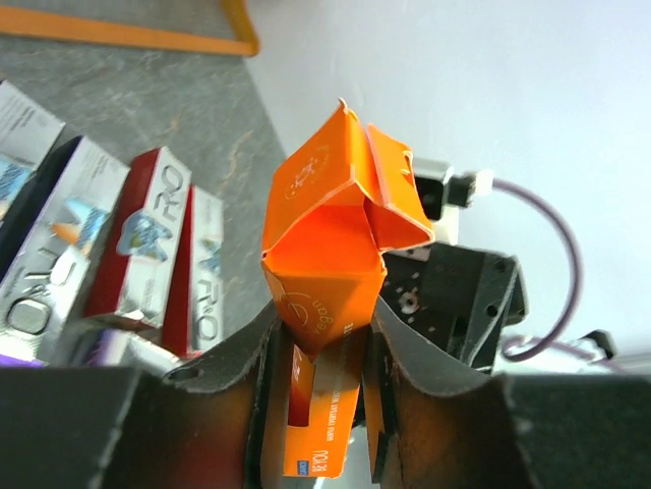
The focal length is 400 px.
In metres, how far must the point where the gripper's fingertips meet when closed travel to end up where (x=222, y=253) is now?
0.40

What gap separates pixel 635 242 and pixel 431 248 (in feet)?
2.02

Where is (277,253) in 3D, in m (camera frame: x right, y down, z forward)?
(-0.012, 0.002, 0.089)

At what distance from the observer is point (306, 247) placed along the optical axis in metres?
0.09

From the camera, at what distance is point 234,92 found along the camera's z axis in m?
0.66

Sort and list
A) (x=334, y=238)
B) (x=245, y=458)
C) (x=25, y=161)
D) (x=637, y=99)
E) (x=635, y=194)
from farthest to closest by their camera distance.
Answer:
(x=635, y=194), (x=637, y=99), (x=25, y=161), (x=334, y=238), (x=245, y=458)

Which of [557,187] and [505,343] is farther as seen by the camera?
[557,187]

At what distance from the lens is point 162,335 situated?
1.245ft

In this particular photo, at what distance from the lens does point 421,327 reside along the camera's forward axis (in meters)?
0.30

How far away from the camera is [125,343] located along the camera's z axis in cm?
32.5

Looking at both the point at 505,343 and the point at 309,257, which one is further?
the point at 505,343

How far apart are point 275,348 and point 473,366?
0.22 metres

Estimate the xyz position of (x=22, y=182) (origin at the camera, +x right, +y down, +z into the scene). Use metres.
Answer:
(-0.224, -0.046, 0.286)

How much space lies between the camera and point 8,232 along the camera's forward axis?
0.901ft

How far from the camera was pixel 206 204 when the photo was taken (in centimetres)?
45.9

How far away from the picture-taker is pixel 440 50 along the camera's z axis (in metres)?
0.66

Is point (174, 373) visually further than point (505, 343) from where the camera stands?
No

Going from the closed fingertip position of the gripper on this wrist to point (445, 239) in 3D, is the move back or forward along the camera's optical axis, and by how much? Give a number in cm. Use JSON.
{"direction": "forward", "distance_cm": 16.5}

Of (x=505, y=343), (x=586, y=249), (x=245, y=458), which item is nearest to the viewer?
(x=245, y=458)

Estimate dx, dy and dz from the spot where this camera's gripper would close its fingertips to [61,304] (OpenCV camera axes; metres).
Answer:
(-0.193, 0.023, 0.135)

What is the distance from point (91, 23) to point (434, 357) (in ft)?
1.56

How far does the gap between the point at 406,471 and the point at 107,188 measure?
1.164 ft

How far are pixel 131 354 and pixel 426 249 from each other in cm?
25.3

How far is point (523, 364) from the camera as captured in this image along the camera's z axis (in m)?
0.44

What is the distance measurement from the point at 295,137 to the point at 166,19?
0.29m

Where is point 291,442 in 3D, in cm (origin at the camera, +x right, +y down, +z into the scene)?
(-1.3, 6.3, 12.6)

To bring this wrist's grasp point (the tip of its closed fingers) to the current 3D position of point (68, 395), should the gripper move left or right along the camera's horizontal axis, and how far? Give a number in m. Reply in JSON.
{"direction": "left", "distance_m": 0.020}
